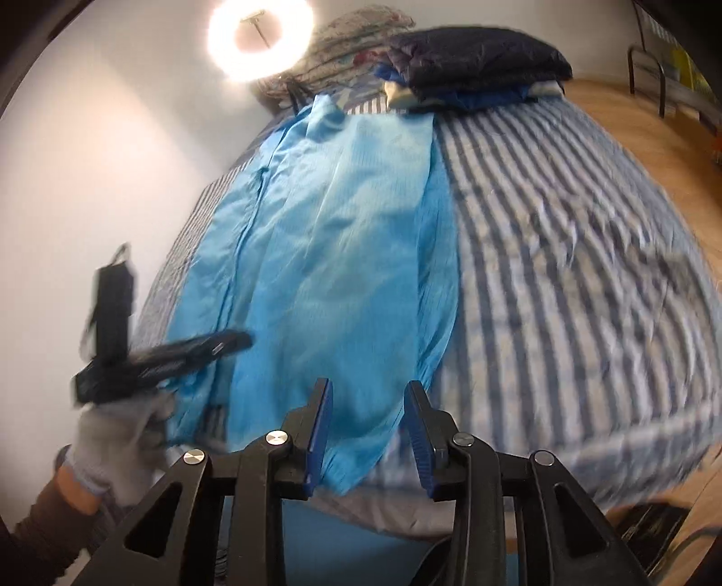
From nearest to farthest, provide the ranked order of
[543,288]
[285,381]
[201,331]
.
[543,288] → [285,381] → [201,331]

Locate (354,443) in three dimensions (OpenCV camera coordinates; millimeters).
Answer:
(-5, 99, 183)

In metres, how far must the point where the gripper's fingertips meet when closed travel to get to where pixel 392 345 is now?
0.082

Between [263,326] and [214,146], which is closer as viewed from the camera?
[263,326]

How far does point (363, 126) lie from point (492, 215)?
0.313 meters

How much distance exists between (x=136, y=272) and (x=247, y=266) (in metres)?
0.512

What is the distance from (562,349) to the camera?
15.1 centimetres

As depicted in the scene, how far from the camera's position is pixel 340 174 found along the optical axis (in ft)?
1.168

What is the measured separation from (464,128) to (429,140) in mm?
84

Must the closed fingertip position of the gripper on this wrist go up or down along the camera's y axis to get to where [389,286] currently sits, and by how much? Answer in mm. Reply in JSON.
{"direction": "up", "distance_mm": 52}

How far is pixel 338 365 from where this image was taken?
218 millimetres

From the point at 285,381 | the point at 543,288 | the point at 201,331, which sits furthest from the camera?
the point at 201,331

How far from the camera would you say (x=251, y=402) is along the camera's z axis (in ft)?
0.784

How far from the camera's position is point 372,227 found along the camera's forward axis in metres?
0.271

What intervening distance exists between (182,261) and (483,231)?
22.78 inches

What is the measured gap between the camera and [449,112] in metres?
0.390

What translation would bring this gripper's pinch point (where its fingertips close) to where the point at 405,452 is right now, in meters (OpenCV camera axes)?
(0.029, 0.066, 0.043)

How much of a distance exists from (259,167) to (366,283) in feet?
1.485

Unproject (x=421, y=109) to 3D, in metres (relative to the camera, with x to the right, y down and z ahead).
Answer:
(0.107, -0.349, 0.398)

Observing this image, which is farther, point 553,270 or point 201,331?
point 201,331

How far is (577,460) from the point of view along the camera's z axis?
114 mm

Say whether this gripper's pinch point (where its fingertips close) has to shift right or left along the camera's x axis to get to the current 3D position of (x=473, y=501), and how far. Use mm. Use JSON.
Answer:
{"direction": "right", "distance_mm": 25}

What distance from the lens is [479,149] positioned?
0.988 feet

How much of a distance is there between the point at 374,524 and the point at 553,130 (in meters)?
0.469

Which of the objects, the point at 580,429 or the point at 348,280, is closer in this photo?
the point at 580,429

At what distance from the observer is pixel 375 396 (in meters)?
0.195

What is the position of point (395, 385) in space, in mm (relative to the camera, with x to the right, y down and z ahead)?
(24, 57, 193)
